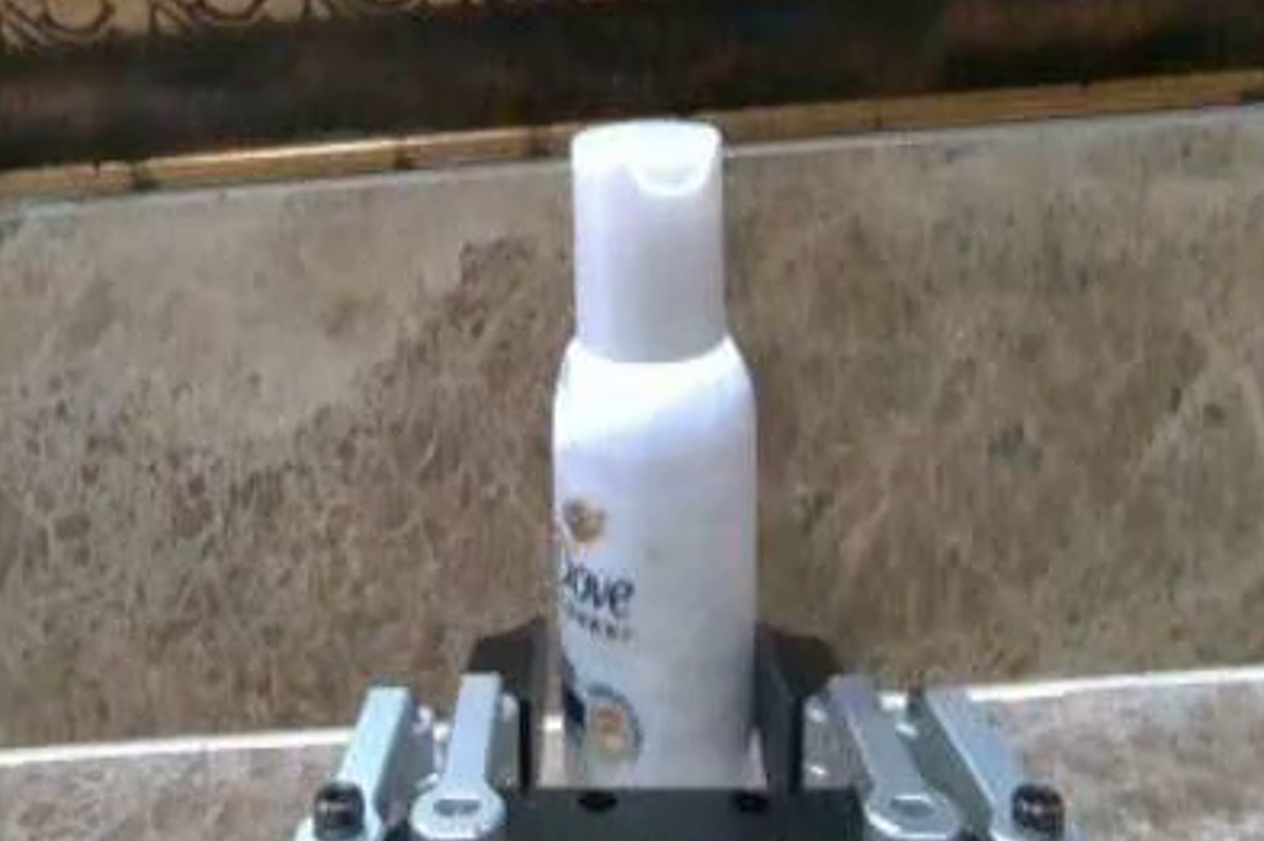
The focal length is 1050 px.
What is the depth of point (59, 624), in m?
0.300
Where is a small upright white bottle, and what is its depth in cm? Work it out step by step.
Position in the image: (652, 473)
Edges: (553, 455), (755, 455)
Size in pixels = 755 - 553 = 202 px
Real size: about 3.7 cm
Distance from the camera = focal length * real size / size in pixels = 1050 * 3.7 / 202 = 19.2 cm
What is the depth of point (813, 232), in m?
0.275
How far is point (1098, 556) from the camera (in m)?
0.282
